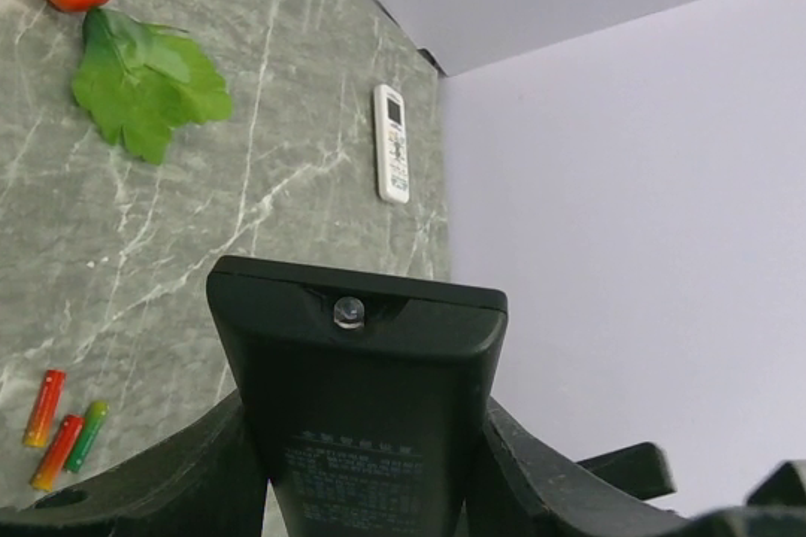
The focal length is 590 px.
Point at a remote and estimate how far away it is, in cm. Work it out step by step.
Location: (390, 106)
Edges: (388, 85), (394, 201)
Span in the image = √((394 − 388)² + (201 − 85)²) = 116 px
Actual span ≈ 13.4 cm
Depth = focal length × actual span / span in the image = 590 × 13.4 / 116 = 68.2 cm
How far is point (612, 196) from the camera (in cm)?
75.5
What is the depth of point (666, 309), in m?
0.72
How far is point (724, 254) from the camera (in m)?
0.69
